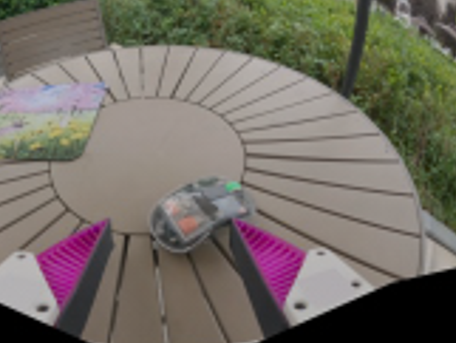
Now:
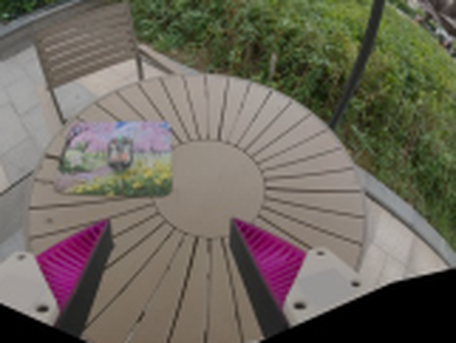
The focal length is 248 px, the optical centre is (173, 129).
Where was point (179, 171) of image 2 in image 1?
[102, 131]
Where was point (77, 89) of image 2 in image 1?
hidden
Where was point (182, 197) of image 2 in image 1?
[96, 163]
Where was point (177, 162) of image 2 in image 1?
[101, 121]
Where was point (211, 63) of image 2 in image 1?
hidden
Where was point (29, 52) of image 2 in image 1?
hidden
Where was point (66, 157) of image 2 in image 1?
out of view
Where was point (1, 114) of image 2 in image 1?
out of view
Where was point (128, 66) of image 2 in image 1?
hidden
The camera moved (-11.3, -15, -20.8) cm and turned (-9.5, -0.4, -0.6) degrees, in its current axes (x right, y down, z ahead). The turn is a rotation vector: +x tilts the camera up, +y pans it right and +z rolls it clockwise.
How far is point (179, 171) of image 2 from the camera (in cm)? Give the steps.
Same point in image 1: (102, 131)
Lens distortion: small
With the camera's turn undone = (102, 131) rotated by (9.5, 0.4, 0.6) degrees = (103, 89)
Disparity in y = 89 − 171 = -82 px
Pixels from centre = 89 − 129 = -40 px
Depth = (focal length × move down − pixels from centre × move ahead) ÷ disparity = (248 × (-15) − (-40) × (-20.8)) ÷ (-82) = (-3720 − 832) ÷ (-82) = -4552 ÷ (-82) = 55.5 cm
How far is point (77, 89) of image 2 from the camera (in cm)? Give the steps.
Same point in image 1: hidden, so can't triangulate
Depth ≈ 204.9 cm
